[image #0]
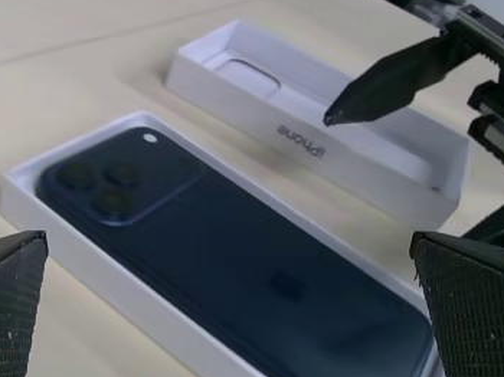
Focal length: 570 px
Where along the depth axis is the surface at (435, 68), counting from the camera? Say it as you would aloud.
Two hundred sixty-nine millimetres
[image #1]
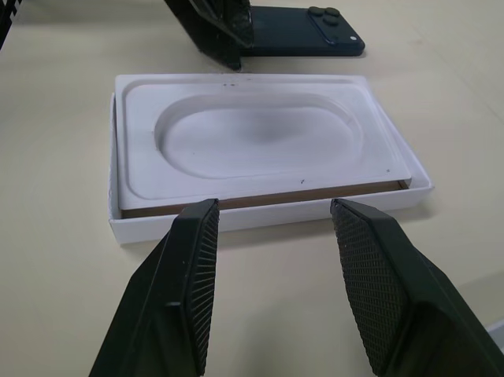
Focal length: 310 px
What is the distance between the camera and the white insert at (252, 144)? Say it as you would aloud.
One hundred eighty-six millimetres
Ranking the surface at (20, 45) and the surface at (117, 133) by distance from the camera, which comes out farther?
The surface at (20, 45)
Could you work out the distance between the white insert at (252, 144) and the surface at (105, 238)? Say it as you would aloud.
Ninety-five millimetres
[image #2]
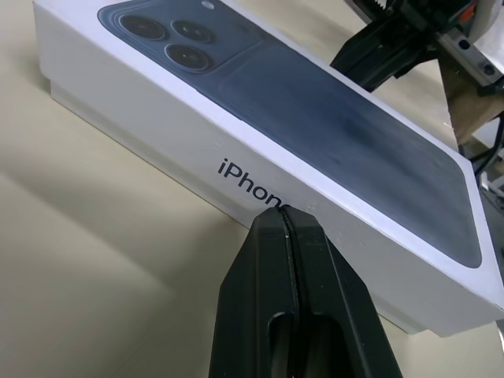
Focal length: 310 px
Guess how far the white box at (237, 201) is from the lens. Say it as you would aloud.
One hundred seven millimetres
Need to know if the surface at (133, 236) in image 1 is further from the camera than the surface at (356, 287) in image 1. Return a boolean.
True
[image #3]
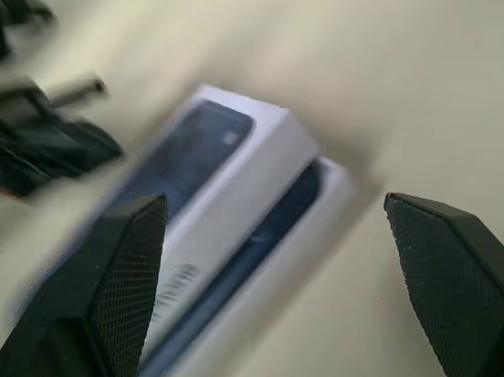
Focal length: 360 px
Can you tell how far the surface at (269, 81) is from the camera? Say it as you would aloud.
Two hundred twenty-five millimetres
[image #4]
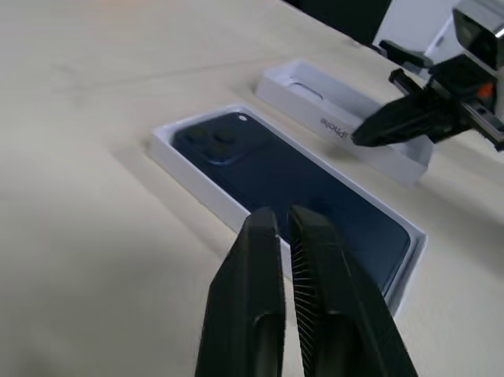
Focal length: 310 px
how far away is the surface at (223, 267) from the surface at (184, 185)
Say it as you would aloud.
One hundred twenty-seven millimetres
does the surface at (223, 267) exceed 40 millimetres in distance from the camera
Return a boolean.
True
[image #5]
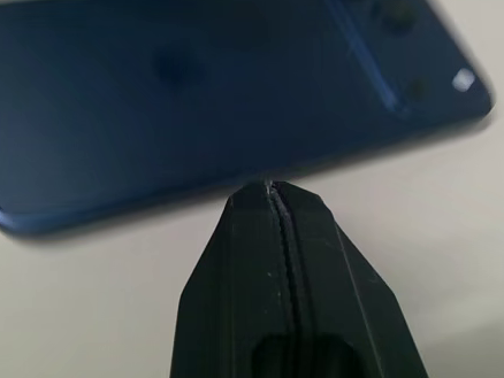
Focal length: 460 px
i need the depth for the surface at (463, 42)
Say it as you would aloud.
One hundred fifty-seven millimetres
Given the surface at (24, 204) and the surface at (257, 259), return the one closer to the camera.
The surface at (257, 259)
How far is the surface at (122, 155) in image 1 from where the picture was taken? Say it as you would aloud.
One hundred fifty-eight millimetres
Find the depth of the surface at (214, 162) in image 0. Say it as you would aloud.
Two hundred seventy millimetres
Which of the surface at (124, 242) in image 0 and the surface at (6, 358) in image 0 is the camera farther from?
The surface at (124, 242) in image 0
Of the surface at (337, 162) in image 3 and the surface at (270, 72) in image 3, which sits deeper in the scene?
The surface at (270, 72) in image 3
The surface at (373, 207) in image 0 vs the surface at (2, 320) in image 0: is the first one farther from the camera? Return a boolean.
True
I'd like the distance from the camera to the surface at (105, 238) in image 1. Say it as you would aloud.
One hundred forty-nine millimetres
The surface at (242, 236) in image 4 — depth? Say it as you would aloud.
Seventy-seven millimetres
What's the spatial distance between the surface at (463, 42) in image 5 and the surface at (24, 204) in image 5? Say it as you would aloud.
One hundred forty-eight millimetres
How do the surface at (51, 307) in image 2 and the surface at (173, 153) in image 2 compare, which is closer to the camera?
The surface at (51, 307) in image 2
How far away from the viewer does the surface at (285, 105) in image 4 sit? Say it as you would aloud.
Three hundred five millimetres
